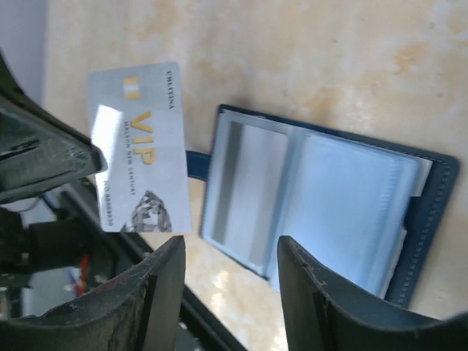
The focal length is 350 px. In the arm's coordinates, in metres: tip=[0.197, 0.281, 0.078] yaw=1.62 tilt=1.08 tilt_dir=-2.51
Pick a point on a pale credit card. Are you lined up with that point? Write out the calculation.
Pale credit card: pixel (133, 94)
Going straight down, the gripper lands at: (312, 229)
Offset right in the image ≈ -0.057 m
Offset up in the image ≈ 0.070 m
Image right, in the arm's axes = (cos(yaw), sin(yaw)) = (cos(1.62), sin(1.62)) = (-0.049, 0.999)
Image up, in the arm's axes = (-sin(yaw), cos(yaw)) = (-0.999, -0.049)
Move = offset right × image right + offset up × image up = -0.057 × (-0.049, 0.999) + 0.070 × (-0.999, -0.049) = (-0.067, -0.060) m
Target = tip + move = (0.197, 0.281) + (-0.067, -0.060) = (0.130, 0.221) m
Length of the move = √((-0.067)² + (-0.060)²) = 0.090 m
Lined up (within 0.02 m)? 0.090 ≥ 0.02, so no
